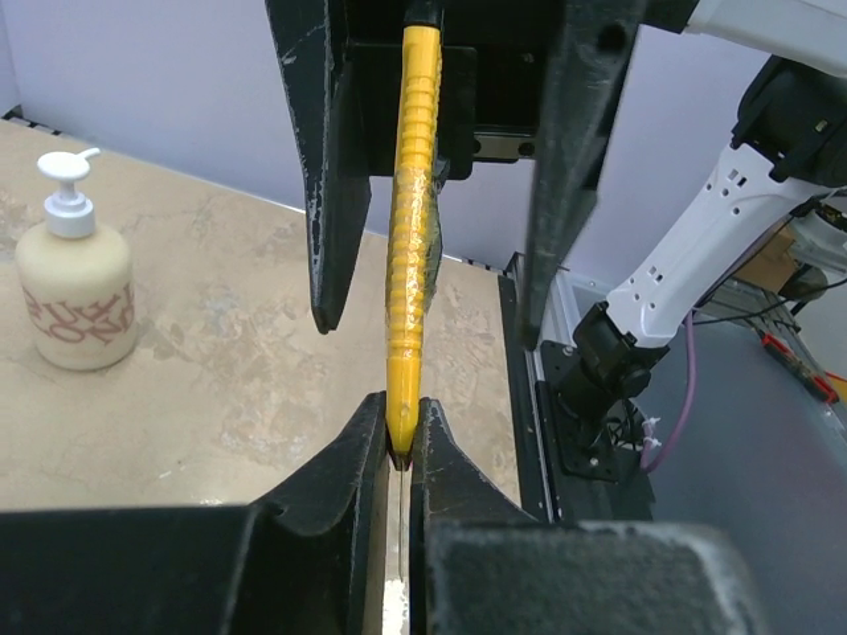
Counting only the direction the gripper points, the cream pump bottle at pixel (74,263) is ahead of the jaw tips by 208mm.
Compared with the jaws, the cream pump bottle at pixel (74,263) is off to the left.
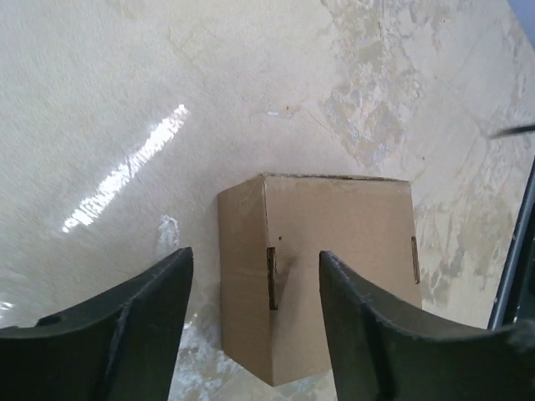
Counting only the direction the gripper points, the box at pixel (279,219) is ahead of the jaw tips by 21mm.
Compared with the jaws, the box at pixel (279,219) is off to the right.
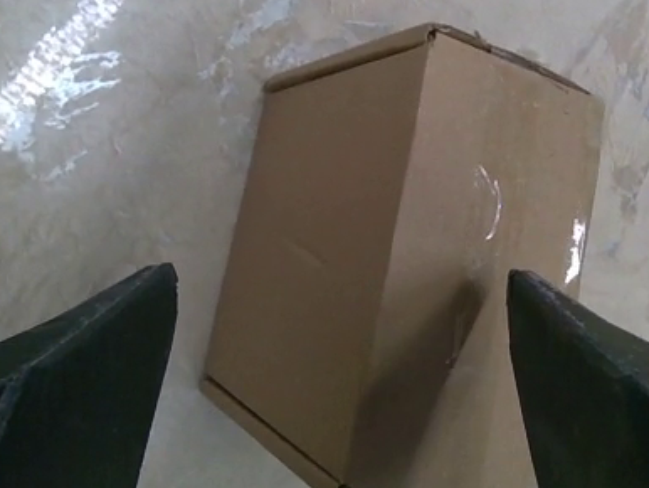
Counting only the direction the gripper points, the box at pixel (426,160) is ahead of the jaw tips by 22mm.
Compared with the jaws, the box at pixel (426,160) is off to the right.
